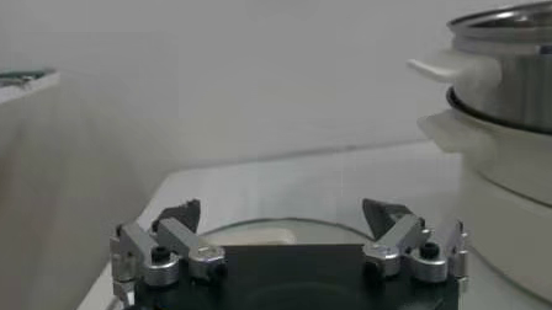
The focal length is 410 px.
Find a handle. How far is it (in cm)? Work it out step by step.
Position in the image: (456, 68)
Edges: (412, 60), (500, 76)
Size in the image = √((500 - 412)² + (76 - 60)²) = 89 px
Real size ≈ 7.4 cm
Depth = focal length · real size / size in the image = 410 · 7.4 / 89 = 34.1 cm
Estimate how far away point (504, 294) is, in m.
0.33
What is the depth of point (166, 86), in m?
0.71
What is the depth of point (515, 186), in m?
0.30
